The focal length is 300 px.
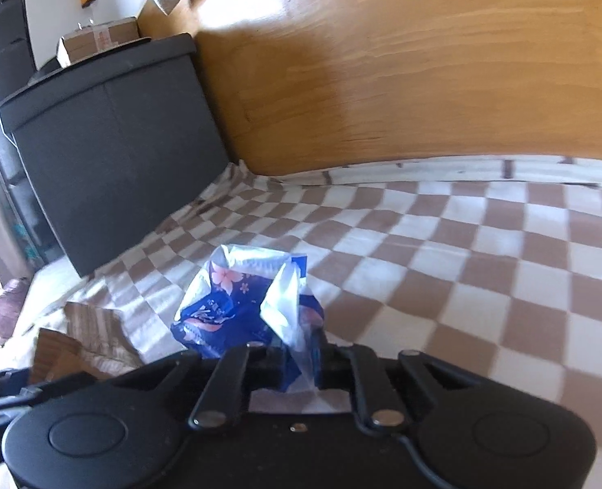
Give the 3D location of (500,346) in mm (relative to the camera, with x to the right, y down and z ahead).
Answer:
(105, 53, 128)

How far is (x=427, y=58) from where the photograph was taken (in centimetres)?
24.8

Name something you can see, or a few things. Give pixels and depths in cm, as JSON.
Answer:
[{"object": "crumpled blue plastic wrapper", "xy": [246, 300], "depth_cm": 16.7}, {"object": "small carton", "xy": [95, 41], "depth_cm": 49.1}]

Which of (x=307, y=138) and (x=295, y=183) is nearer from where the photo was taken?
(x=307, y=138)

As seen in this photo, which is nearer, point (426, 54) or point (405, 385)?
point (405, 385)

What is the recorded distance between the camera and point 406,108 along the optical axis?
0.988 ft

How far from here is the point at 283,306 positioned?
0.125 m

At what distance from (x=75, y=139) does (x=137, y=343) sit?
347 mm

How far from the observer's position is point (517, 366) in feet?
0.371

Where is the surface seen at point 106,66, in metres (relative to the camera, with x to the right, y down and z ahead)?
(-0.316, -0.295, 0.357)

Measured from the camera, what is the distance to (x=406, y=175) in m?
0.329

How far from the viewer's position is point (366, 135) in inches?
14.09

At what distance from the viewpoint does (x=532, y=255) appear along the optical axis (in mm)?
169

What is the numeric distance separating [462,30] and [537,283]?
0.236 m

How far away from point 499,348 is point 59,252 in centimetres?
129.6

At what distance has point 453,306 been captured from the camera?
16.6 cm

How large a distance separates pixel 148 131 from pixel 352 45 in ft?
1.145
